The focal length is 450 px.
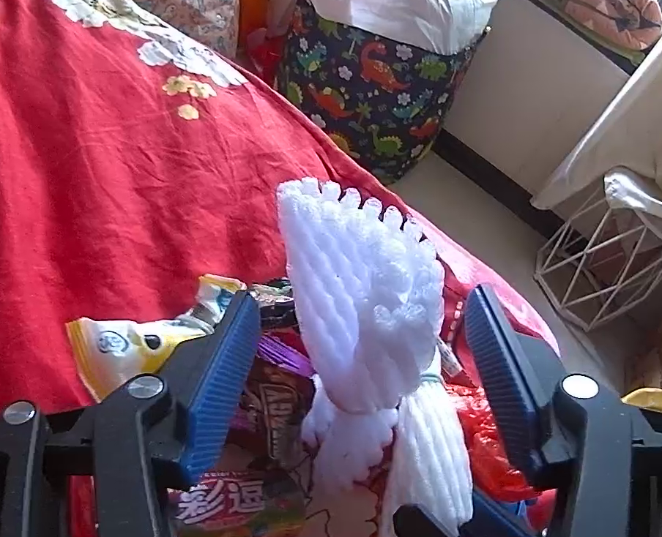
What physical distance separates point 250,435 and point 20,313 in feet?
0.382

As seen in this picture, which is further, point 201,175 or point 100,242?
point 201,175

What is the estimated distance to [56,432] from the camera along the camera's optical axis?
0.246 feet

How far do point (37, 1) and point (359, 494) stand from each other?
529 mm

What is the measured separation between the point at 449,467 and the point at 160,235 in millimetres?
200

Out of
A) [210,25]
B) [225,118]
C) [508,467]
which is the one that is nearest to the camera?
[508,467]

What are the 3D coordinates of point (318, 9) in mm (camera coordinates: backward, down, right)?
(-982, -636, -37)

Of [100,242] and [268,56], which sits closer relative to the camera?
[100,242]

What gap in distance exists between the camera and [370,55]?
39.70 inches

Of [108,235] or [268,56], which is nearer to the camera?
[108,235]

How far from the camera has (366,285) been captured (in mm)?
149

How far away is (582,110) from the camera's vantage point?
1203mm

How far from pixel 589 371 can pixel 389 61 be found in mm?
1038

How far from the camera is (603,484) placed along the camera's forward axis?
0.055m

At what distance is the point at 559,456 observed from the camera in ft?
0.220

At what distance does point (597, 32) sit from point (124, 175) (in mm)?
1390

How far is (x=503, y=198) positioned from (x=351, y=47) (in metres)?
0.802

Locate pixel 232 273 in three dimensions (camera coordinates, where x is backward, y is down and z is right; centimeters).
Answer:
(-26.9, 0.4, -5.9)

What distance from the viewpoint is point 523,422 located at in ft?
0.261

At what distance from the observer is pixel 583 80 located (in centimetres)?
115.5

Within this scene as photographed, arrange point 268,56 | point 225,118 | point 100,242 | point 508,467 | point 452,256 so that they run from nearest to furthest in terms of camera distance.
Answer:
1. point 508,467
2. point 100,242
3. point 225,118
4. point 452,256
5. point 268,56

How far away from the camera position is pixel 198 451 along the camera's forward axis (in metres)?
0.078

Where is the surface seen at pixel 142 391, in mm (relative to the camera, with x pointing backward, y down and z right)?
(-81, 25, -37)
